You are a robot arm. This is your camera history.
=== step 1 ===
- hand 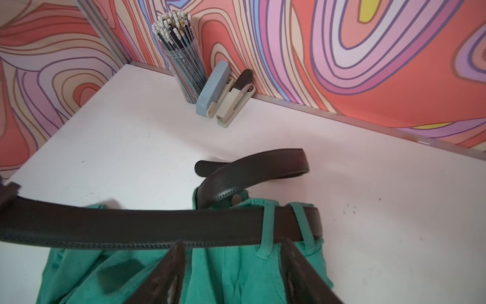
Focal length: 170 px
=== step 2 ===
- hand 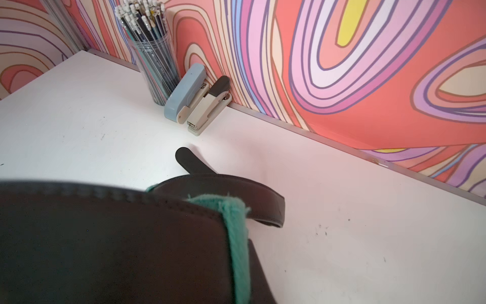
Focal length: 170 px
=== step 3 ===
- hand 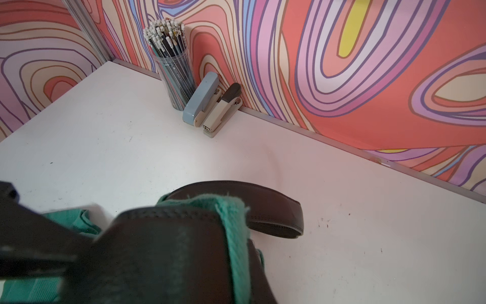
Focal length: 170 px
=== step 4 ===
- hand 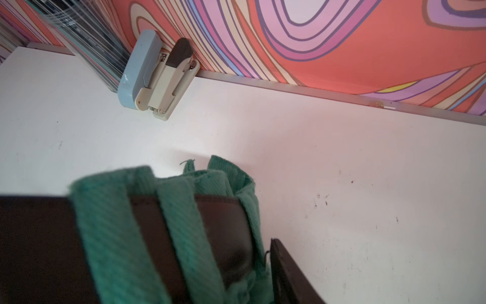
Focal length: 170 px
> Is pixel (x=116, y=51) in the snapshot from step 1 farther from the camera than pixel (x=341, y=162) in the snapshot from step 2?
Yep
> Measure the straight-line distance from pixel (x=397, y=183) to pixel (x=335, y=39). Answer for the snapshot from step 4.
24 cm
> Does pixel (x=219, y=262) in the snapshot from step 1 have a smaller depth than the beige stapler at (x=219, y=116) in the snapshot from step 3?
Yep
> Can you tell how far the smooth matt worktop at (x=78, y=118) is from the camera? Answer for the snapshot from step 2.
41 cm
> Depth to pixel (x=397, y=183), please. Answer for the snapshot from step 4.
27 cm
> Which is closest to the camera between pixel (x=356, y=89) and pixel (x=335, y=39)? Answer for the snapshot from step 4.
Pixel (x=335, y=39)
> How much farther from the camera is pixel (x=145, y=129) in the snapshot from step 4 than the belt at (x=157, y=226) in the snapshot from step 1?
17 cm
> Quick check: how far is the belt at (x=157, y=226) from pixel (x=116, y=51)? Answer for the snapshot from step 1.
72 cm
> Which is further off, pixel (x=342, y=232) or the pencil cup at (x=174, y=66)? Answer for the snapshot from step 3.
The pencil cup at (x=174, y=66)
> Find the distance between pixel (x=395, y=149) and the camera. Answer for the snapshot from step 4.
29 cm
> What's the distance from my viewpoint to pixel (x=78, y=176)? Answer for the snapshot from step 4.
31 cm
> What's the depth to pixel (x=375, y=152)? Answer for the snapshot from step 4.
29 cm
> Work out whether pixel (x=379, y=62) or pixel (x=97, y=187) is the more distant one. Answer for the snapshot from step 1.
Pixel (x=97, y=187)
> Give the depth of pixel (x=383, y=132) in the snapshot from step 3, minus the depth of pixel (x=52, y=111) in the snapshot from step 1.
-15 cm
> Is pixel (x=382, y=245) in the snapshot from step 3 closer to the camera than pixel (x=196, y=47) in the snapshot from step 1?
Yep
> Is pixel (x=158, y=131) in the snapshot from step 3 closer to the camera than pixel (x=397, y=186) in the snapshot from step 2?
Nope
